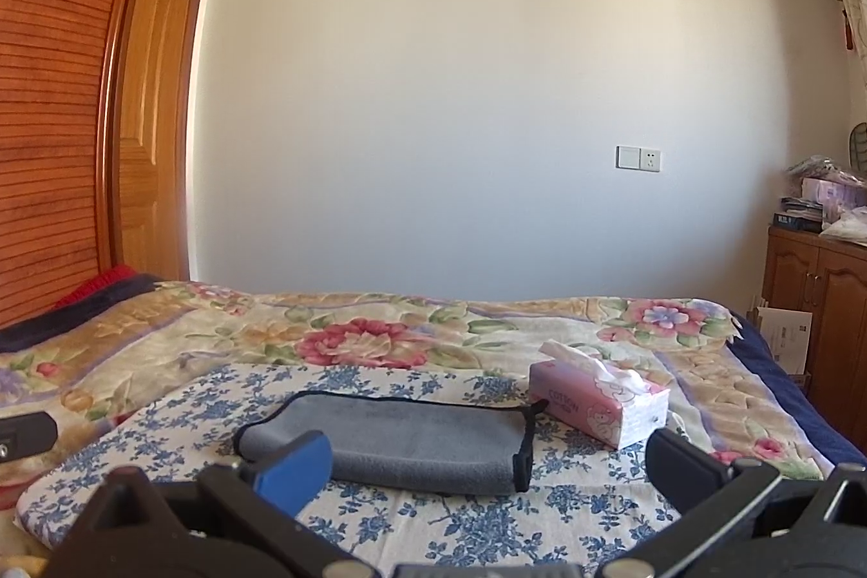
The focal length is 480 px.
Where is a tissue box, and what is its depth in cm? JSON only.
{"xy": [615, 415], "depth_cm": 49.1}
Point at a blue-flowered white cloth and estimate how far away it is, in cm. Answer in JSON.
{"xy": [590, 505], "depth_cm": 40.0}
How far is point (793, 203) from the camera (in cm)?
155.2
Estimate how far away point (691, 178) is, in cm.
167.7
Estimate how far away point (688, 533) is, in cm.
6.4
